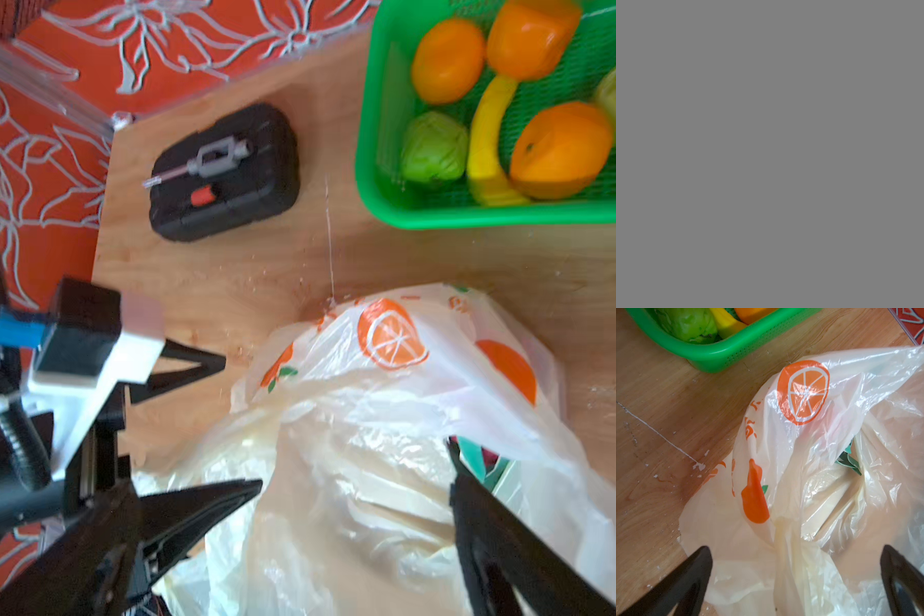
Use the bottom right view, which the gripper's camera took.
fingertips to the bag @ (864, 468) along approach axis (centimeters): 17.2
end effector lateral offset to the bag @ (864, 468) (centimeters; use signs: + is right): +11.2
